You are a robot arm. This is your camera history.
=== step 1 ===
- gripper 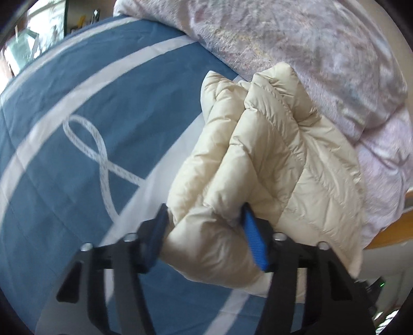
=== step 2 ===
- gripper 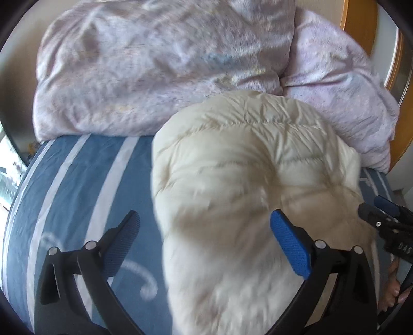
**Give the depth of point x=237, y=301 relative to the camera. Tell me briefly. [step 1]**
5.0 inches or so.

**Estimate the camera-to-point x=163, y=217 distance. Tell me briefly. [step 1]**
Looks like 3.7 inches.

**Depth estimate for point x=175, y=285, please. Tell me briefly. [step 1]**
Point x=175, y=285 sits about 4.3 inches away.

